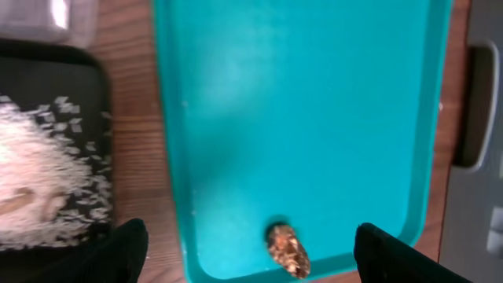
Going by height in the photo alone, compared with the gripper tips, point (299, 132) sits higher.
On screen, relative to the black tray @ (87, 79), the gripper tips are lower.
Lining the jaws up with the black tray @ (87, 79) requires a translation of 137 millimeters left and 27 millimeters up.
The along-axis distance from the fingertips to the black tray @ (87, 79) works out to 143 millimeters.
